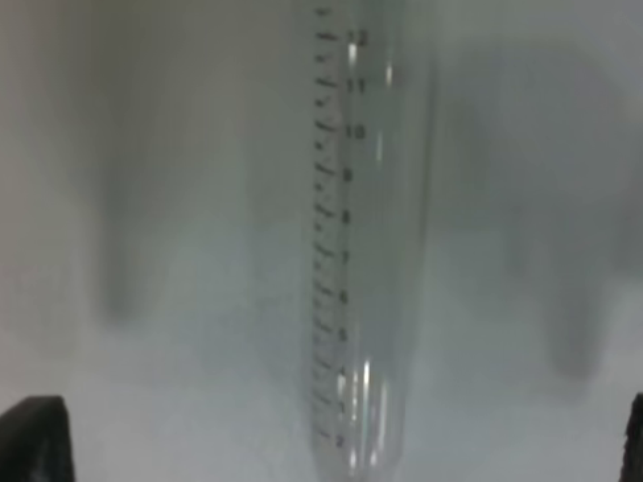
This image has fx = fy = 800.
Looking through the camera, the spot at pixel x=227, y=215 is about one hundred thirty-five millimetres away.
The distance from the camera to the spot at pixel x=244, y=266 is one hundred thirty-seven millimetres.
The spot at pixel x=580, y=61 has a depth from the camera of one hundred twenty-four millimetres.
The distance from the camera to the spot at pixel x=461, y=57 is one hundred twenty-five millimetres.
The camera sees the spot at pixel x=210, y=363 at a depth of one hundred forty-two millimetres.
